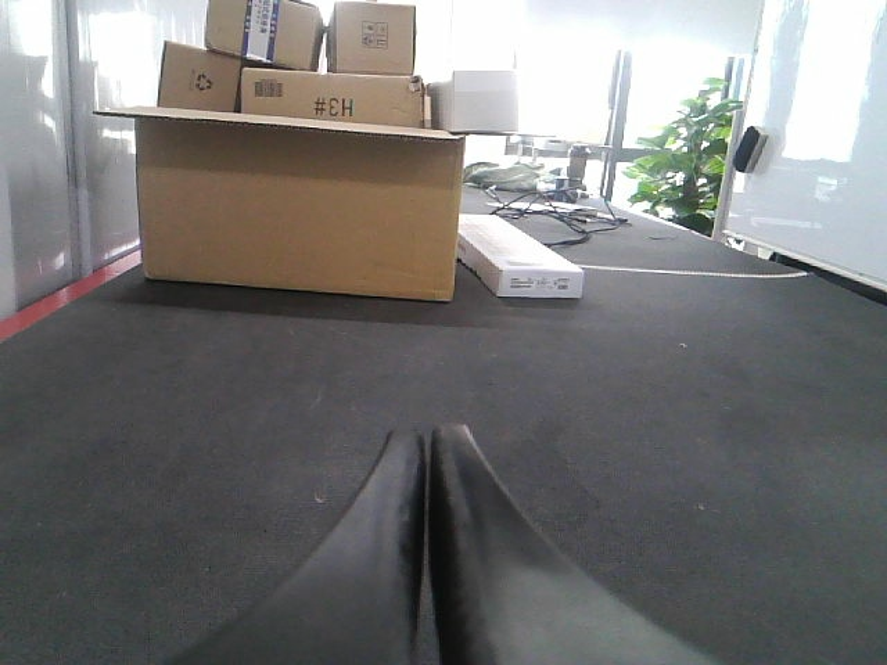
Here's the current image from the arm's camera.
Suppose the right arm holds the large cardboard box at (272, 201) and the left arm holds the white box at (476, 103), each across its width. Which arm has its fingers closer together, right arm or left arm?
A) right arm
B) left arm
B)

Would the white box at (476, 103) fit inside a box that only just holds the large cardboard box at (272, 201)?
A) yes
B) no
A)

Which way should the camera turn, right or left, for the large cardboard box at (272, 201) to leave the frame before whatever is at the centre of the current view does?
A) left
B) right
B)

